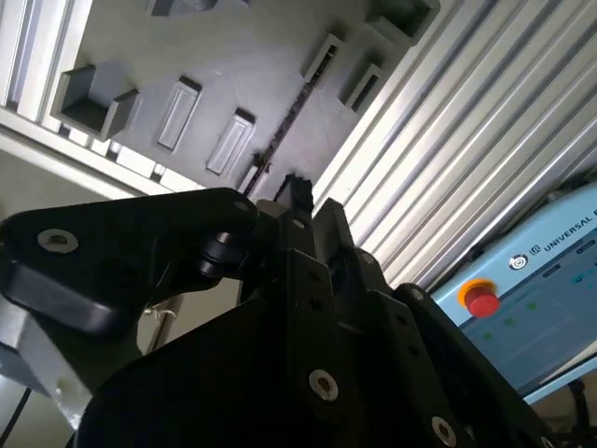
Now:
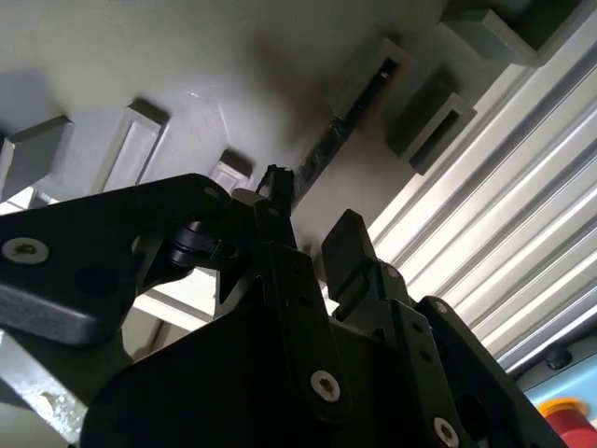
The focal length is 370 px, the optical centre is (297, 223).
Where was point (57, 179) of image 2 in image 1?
[127, 133]
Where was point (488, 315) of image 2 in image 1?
[424, 225]
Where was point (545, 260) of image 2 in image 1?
[457, 181]
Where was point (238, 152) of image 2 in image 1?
[245, 110]
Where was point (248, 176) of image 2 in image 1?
[252, 124]
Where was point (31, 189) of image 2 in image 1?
[109, 140]
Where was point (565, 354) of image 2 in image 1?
[480, 250]
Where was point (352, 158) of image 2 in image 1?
[318, 110]
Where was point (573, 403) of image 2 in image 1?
[483, 283]
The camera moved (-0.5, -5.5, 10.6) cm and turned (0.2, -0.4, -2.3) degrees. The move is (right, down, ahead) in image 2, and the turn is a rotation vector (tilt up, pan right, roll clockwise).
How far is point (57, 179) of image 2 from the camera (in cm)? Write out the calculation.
Same point in image 1: (127, 133)
Lens distortion: small
Without the rotation = (127, 133) rotated by (-0.2, 0.4, 2.3) degrees = (134, 128)
Disparity in x = 134 - 57 = 77 px
Pixels from centre = 134 - 297 = -163 px
Depth = (focal length × move right - pixels from centre × move ahead) / disparity = (370 × (-0.5) - (-163) × 10.6) / 77 = (-185 - (-1727.8)) / 77 = 1542.8 / 77 = 20.0 cm
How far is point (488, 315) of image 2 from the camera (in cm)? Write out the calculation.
Same point in image 1: (424, 225)
Lens distortion: small
Without the rotation = (424, 225) rotated by (-0.2, 0.4, 2.3) degrees = (427, 231)
Disparity in y = 231 - 315 = -84 px
Pixels from centre = 231 - 223 = 8 px
Depth = (focal length × move down - pixels from centre × move ahead) / disparity = (370 × (-5.5) - 8 × 10.6) / (-84) = (-2035 - 84.8) / (-84) = -2119.8 / (-84) = 25.2 cm
